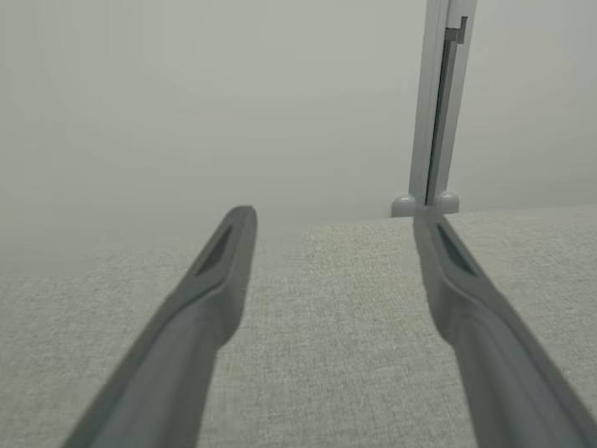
Prompt: What depth would a depth sensor at the camera report for pixel 151,108?
[A] 87.0 cm
[B] 56.4 cm
[C] 36.6 cm
[D] 23.7 cm
Response: B

Prompt: Could you check if pixel 389,19 is closer to the camera than 83 cm?
[A] Yes
[B] No
Response: A

Prompt: How far is pixel 534,55 from me, looking through this camera?
[A] 24.4 cm
[B] 53.5 cm
Response: B

Prompt: between pixel 182,207 and pixel 233,409 which is further from camera
[A] pixel 182,207
[B] pixel 233,409
Response: A

Prompt: i need the depth for pixel 405,183
[A] 14.9 cm
[B] 7.2 cm
[C] 63.6 cm
[D] 30.8 cm
Response: C

